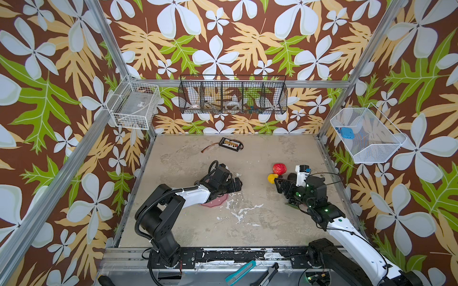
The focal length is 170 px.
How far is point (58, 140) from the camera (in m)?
0.552
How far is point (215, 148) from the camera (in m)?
1.148
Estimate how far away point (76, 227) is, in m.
0.626
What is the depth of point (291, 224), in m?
0.854
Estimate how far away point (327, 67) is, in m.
0.897
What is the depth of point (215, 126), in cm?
121.6
